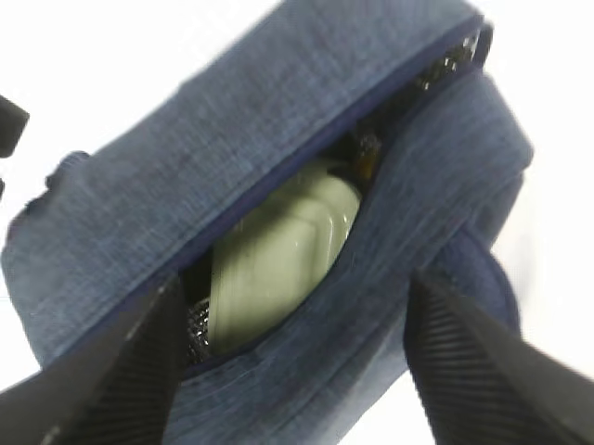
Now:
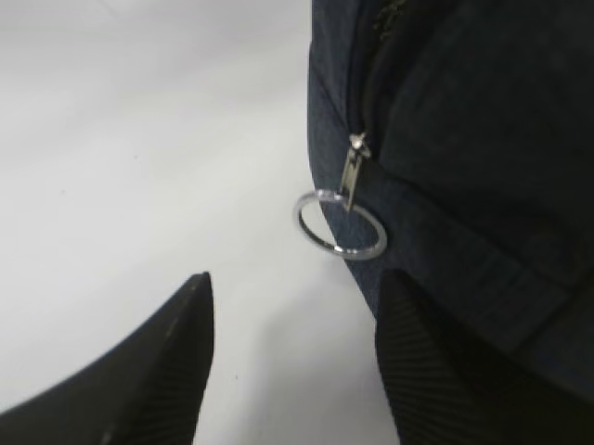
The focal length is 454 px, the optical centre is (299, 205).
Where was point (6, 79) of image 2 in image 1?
out of view
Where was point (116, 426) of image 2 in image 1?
on the gripper
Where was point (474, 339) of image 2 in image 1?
on the gripper
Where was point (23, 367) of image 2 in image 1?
out of view
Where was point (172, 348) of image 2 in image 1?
on the gripper
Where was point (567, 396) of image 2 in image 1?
on the gripper
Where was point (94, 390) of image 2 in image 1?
on the gripper
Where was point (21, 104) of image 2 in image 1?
out of view
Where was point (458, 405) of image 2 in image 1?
on the gripper
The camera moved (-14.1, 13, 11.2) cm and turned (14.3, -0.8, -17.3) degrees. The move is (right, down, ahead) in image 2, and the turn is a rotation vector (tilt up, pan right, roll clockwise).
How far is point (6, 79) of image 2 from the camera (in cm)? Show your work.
Match in image 1: out of view, so can't triangulate
Estimated depth ≈ 28.8 cm
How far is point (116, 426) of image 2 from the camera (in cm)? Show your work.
Match in image 1: it moves with the camera, so can't triangulate
Estimated depth ≈ 5.9 cm
